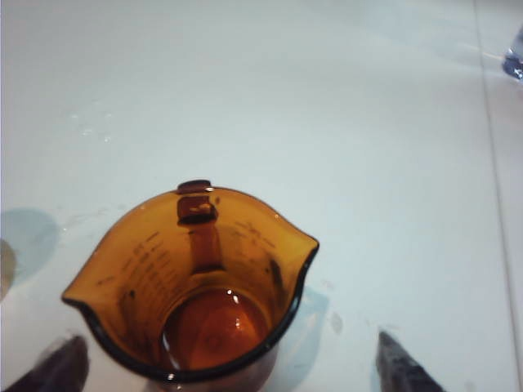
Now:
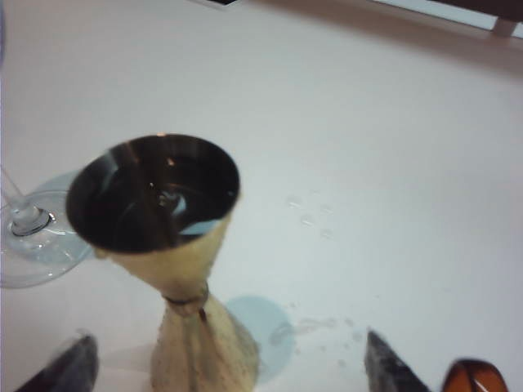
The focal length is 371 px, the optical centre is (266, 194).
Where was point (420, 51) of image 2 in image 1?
out of view
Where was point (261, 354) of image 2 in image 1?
[18, 258]
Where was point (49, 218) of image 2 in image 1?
out of view
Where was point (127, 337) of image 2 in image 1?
out of view
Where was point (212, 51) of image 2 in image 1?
out of view
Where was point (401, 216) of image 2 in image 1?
[186, 106]
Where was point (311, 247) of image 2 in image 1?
[87, 151]
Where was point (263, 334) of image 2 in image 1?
[23, 240]
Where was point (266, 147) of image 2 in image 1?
[44, 70]
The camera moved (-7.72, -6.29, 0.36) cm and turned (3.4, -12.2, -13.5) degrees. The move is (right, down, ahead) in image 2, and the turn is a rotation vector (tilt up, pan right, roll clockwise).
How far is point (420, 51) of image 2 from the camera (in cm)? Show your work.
In image 1: out of view, so can't triangulate
Estimated depth ≈ 41.6 cm
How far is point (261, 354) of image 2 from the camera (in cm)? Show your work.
In image 1: (18, 258)
Lens distortion: small
Without the rotation = (18, 258) rotated by (-3.4, 12.2, 13.5) degrees = (108, 227)
Shift in x = 108 − 261 = -153 px
Pixels from centre = 108 − 266 = -158 px
Depth = (focal length × move right − pixels from centre × move ahead) / shift = (371 × (-7.72) − (-158) × 0.36) / (-153) = (-2864.12 − (-56.88)) / (-153) = -2807.24 / (-153) = 18.3 cm
